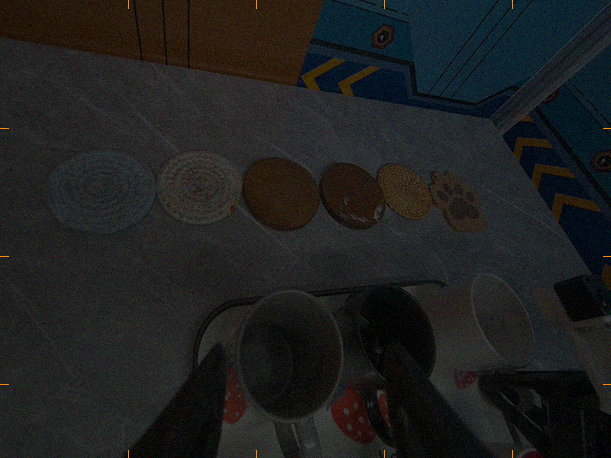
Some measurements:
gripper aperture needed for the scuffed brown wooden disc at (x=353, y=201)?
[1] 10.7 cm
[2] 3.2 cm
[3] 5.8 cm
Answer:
[1] 10.7 cm
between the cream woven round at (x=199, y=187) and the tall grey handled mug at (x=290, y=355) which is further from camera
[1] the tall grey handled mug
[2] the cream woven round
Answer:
[2] the cream woven round
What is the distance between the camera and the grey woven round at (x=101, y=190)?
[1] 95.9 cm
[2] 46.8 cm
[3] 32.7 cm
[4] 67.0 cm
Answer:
[3] 32.7 cm
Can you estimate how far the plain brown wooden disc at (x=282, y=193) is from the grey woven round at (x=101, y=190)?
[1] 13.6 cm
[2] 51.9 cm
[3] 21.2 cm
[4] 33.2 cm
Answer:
[3] 21.2 cm
